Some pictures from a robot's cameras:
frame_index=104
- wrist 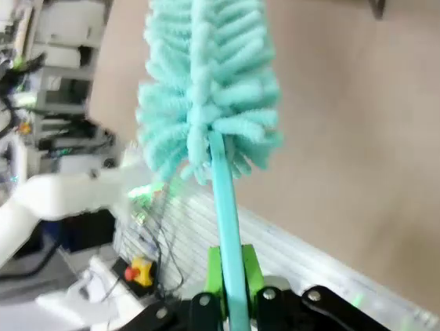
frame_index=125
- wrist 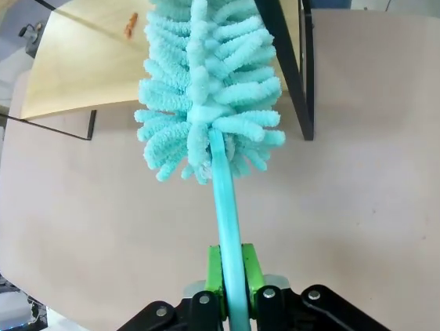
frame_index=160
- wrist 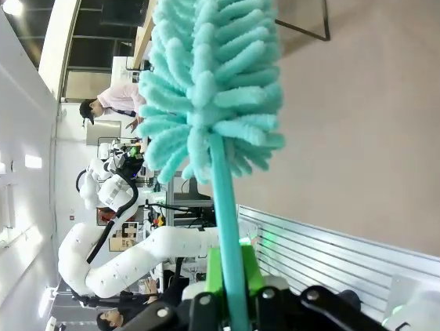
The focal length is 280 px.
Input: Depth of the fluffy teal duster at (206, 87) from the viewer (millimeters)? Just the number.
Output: 121
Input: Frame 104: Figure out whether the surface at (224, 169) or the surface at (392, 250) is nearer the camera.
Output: surface at (224, 169)
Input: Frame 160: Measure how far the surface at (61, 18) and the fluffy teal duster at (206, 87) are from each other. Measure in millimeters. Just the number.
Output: 6674
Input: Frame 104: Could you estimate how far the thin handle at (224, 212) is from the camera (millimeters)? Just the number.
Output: 122
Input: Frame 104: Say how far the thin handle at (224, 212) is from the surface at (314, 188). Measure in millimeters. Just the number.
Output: 347
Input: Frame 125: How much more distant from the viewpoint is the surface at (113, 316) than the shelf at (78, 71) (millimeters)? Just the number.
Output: 126
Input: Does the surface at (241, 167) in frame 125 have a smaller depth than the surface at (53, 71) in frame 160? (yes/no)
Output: Yes
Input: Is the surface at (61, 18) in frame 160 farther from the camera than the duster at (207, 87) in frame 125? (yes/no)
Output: Yes
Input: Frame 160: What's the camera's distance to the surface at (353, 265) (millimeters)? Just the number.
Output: 601
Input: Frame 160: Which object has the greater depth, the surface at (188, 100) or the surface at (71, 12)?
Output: surface at (71, 12)
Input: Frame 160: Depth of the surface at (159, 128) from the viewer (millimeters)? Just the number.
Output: 140
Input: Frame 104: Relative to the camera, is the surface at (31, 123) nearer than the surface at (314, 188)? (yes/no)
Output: No
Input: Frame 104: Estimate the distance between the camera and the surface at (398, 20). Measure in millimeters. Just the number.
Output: 325
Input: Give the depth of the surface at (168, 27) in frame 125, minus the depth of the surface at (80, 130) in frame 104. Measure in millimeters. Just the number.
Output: -2117
